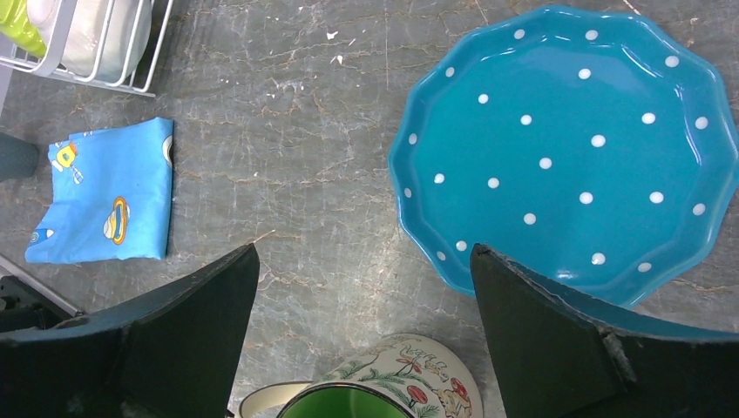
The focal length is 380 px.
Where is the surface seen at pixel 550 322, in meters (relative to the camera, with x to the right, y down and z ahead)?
(0.042, 0.026, 0.086)

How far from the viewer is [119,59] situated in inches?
13.94

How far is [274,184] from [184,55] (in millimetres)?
188

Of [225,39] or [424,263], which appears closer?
[424,263]

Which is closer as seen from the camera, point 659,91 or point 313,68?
point 659,91

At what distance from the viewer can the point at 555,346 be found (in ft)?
0.27

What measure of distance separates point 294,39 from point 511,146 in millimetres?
218

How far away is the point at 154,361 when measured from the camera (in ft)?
0.25

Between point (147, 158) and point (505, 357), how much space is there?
0.40 metres

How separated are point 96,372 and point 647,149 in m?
0.28

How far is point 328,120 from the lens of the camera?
0.32 m

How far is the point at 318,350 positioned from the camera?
31.0 cm

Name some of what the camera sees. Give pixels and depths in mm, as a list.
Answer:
- desk (331,131): 321 mm
- blue dotted plate (567,148): 242 mm
- green-lined mug (402,370): 203 mm
- folded blue cloth (108,192): 408 mm

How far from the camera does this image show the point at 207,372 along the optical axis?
0.10 metres

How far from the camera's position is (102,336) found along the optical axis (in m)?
0.06

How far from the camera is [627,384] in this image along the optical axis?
0.06 metres

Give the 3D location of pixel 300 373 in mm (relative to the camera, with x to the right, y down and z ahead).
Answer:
(-57, 137, 315)

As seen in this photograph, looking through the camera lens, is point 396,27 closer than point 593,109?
No
